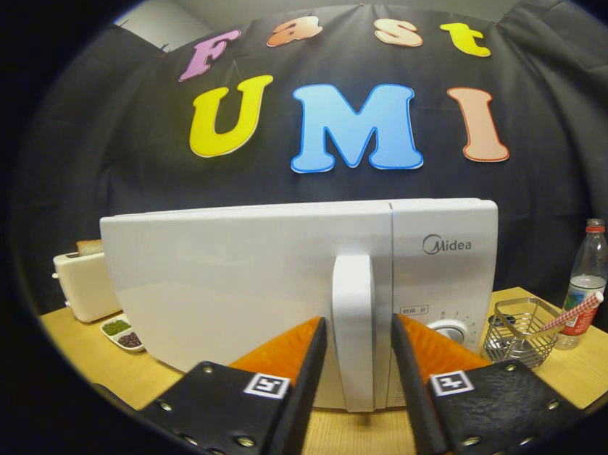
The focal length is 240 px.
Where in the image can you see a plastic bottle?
(587, 280)

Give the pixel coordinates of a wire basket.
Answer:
(521, 330)

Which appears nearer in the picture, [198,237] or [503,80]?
[198,237]

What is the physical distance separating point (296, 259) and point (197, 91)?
93.1cm

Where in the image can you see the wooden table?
(586, 374)

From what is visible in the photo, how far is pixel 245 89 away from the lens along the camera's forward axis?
0.645 metres

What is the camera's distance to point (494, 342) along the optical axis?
0.190m

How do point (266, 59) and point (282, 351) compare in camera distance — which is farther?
point (266, 59)

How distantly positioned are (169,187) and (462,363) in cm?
85.6

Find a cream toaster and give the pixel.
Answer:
[85, 283]

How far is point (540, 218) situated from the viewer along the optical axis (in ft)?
1.388

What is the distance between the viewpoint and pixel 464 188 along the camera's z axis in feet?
1.622

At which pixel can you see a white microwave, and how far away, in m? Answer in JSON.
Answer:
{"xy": [238, 273], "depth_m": 0.151}

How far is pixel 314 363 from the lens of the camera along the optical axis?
9.2cm

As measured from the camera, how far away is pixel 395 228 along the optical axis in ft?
0.399

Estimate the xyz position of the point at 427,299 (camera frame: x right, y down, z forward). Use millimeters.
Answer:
(71, 51, 122)

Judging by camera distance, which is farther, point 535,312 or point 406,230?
point 535,312

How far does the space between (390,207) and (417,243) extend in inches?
1.08

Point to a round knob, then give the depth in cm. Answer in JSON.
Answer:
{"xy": [449, 328], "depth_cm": 11.7}

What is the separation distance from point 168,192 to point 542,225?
3.876 feet

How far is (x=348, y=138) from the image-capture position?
56.3 centimetres

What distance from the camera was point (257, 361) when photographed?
0.091 metres

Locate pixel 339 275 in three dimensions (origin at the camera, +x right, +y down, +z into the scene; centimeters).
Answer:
(1.7, 2.8, 11.7)
